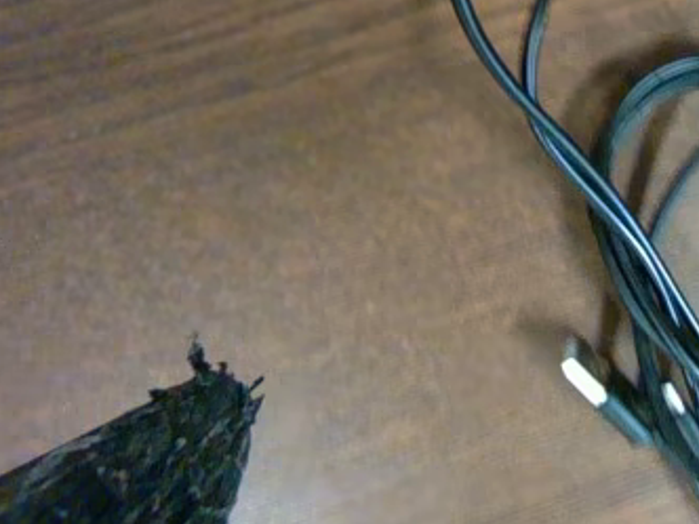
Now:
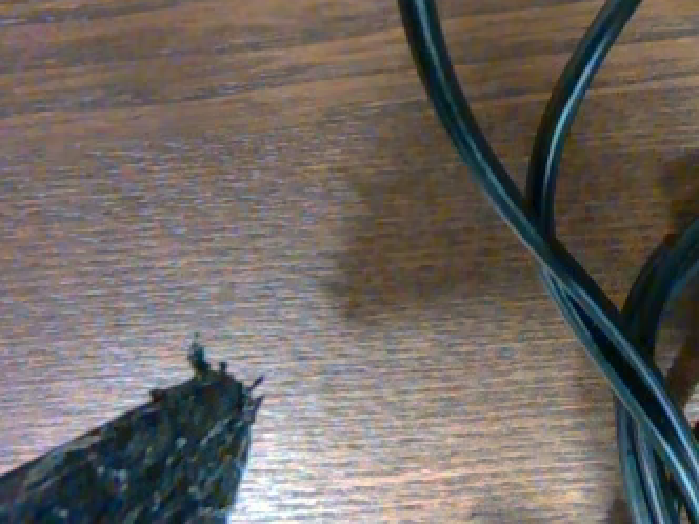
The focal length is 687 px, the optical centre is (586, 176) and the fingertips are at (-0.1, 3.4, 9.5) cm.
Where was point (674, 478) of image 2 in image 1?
[640, 263]
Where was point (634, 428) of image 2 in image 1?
[609, 238]
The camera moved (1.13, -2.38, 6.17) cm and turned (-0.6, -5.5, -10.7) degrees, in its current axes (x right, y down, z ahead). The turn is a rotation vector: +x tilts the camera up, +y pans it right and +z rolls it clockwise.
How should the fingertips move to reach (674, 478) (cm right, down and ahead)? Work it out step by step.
In image 1: (640, 263)
Lens distortion: small
Corrected for the turn = (640, 263) rotated by (0.6, 5.5, 10.7) degrees = (690, 271)
Shift in y = 271 - 478 = -207 px
Pixels from centre = 271 - 176 = 95 px
Depth = (focal length · move down - pixels from centre · move ahead) / shift = (687 · (-2.38) - 95 · 6.17) / (-207) = (-1635.06 - 586.15) / (-207) = -2221.21 / (-207) = 10.7 cm
Right of the camera = (x - centre x) · depth / focal length = (674 - 586) · 10.7 / 687 = 1.4 cm
Down from the camera = (y - centre y) · depth / focal length = (478 - 176) · 10.7 / 687 = 4.7 cm
From the fingertips = (right, down, depth) - fingertips = (1.4, 4.7, 10.7) - (-0.1, 3.4, 9.5) = (1.5, 1.3, 1.2) cm
Between the fingers? no
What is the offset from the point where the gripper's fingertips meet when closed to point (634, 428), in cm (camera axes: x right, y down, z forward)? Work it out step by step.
In image 1: (609, 238)
Lens distortion: small
Corrected for the turn = (609, 238) rotated by (0.6, 5.5, 10.7) degrees = (664, 241)
Shift in y = 241 - 428 = -187 px
Pixels from centre = 241 - 176 = 65 px
Depth = (focal length · move down - pixels from centre · move ahead) / shift = (687 · (-2.38) - 65 · 6.17) / (-187) = (-1635.06 - 401.05) / (-187) = -2036.11 / (-187) = 10.9 cm
Right of the camera = (x - centre x) · depth / focal length = (634 - 586) · 10.9 / 687 = 0.8 cm
Down from the camera = (y - centre y) · depth / focal length = (428 - 176) · 10.9 / 687 = 4.0 cm
From the fingertips = (right, down, depth) - fingertips = (0.8, 4.0, 10.9) - (-0.1, 3.4, 9.5) = (0.9, 0.6, 1.4) cm
Between the fingers? maybe
